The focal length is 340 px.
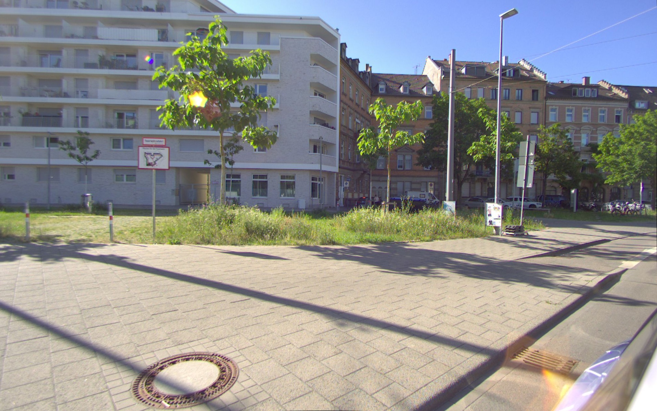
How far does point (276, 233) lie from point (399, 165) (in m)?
42.4

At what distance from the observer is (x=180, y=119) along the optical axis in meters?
10.6

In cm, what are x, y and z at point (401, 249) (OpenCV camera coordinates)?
(199, 118, 869)

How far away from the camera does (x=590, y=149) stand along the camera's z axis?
168 ft

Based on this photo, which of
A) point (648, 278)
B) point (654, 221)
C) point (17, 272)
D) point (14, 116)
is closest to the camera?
point (17, 272)

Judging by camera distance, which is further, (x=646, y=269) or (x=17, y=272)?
(x=646, y=269)

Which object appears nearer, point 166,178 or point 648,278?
point 648,278

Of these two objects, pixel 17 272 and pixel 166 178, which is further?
pixel 166 178

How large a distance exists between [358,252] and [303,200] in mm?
25940

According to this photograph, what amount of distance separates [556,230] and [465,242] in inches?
328

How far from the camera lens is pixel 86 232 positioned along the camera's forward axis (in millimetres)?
10061

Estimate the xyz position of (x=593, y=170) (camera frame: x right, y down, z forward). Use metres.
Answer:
(40.54, -4.52, 51.17)

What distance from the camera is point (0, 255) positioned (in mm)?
6480

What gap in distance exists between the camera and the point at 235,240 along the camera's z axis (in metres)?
9.29

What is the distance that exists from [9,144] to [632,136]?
64.4 metres

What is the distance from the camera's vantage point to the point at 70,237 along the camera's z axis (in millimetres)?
8959

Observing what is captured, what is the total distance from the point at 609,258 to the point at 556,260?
84.1 inches

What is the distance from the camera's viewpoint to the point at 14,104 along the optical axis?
33.3 m

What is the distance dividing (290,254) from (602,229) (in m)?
17.8

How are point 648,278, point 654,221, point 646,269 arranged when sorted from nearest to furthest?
point 648,278 < point 646,269 < point 654,221

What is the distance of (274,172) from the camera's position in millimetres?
34514

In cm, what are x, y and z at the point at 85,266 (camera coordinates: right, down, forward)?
(-411, 107, 584)

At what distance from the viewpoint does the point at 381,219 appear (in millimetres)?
12412
